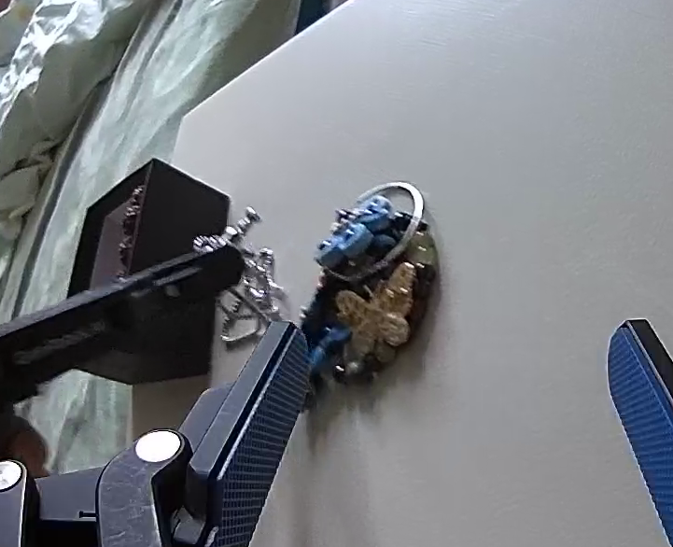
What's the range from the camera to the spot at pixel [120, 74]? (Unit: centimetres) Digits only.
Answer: 71.9
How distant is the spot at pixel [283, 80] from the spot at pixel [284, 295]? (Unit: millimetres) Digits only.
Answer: 154
